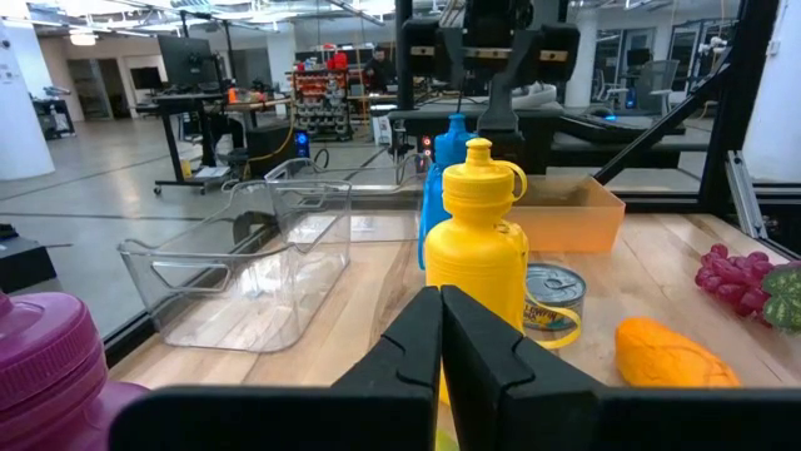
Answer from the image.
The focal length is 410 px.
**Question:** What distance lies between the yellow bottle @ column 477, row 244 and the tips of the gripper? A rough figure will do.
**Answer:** 155 mm.

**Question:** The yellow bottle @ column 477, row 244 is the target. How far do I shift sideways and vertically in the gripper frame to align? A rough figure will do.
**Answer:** Right by 36 mm / down by 43 mm.

